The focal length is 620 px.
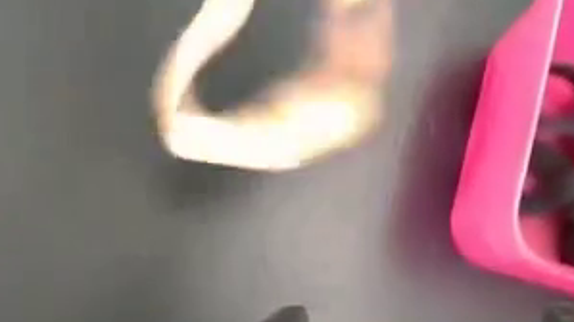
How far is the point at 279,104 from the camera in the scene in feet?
0.896

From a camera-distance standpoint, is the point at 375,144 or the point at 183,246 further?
the point at 375,144

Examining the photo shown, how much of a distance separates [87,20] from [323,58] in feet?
0.317

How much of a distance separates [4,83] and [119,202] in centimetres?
6.1

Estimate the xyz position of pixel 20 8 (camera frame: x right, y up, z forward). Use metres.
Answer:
(-0.101, 0.057, 0.259)

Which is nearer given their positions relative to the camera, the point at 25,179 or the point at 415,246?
the point at 25,179

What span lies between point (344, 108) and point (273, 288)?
0.085m

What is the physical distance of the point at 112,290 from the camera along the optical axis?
24.3 centimetres

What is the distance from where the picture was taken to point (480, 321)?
273 millimetres

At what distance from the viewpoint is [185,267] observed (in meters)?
0.250

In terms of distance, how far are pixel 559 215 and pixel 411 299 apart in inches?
3.35

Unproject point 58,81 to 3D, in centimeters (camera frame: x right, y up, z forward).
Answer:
(-8.7, 3.0, 25.6)

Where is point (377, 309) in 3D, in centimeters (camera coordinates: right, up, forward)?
(3.9, -6.5, 26.4)

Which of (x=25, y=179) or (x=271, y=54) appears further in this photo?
(x=271, y=54)

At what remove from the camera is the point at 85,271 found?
0.242 metres

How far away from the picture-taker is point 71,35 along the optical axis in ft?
0.855

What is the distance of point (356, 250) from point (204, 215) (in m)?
0.066

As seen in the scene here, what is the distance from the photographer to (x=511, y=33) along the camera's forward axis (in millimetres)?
276

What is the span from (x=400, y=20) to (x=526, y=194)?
100 mm

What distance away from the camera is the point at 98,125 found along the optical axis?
10.05 inches

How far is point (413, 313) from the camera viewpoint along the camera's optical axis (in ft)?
0.875
